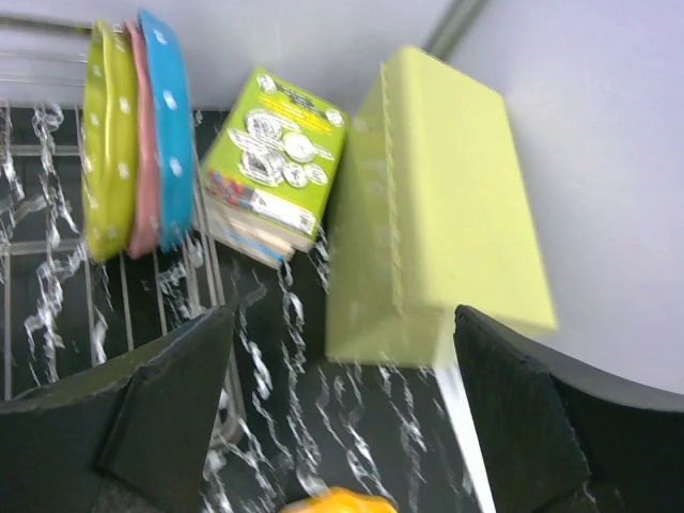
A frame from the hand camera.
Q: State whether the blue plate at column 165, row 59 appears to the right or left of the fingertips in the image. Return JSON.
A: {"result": "left"}
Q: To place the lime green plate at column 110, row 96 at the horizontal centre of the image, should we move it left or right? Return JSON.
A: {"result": "right"}
